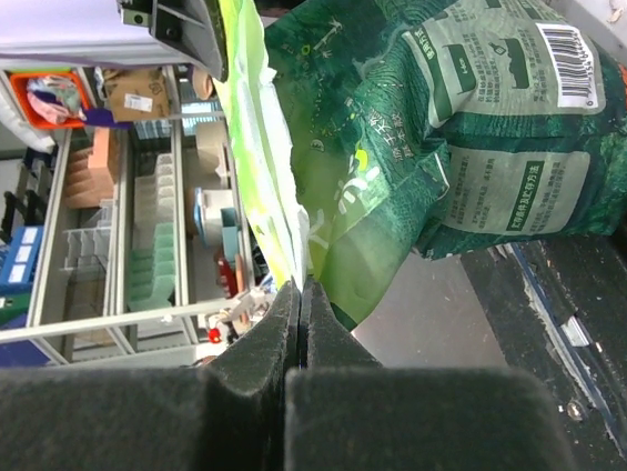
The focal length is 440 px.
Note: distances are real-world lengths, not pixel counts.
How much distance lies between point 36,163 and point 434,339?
292.8 centimetres

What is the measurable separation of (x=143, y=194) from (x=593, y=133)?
268.5 centimetres

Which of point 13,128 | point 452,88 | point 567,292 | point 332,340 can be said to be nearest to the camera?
point 332,340

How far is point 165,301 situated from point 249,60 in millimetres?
2129

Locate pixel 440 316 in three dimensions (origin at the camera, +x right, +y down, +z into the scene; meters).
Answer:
(0.114, 0.072, 0.390)

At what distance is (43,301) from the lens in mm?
1958

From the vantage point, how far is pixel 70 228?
7.731ft

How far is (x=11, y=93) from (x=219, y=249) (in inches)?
54.13

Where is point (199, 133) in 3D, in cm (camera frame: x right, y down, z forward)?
(-73.3, -65.3, 280.6)

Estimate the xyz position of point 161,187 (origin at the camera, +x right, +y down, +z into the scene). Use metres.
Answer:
(-0.902, -0.287, 2.602)

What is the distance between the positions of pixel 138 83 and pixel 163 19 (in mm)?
2318

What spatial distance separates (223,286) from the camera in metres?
2.303

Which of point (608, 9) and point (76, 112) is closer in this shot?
point (608, 9)

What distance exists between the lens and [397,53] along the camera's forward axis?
6.69 inches

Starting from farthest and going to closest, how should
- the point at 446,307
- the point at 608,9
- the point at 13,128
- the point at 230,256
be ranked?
1. the point at 13,128
2. the point at 230,256
3. the point at 446,307
4. the point at 608,9

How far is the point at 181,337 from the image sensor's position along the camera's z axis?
89.53 inches

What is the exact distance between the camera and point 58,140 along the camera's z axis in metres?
2.610

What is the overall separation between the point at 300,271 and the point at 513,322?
8.05 inches

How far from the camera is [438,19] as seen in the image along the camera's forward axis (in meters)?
0.174

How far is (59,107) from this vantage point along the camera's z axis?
7.777ft

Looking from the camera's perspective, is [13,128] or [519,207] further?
[13,128]

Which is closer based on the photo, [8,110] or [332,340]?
[332,340]

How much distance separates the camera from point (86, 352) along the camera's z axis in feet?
6.931
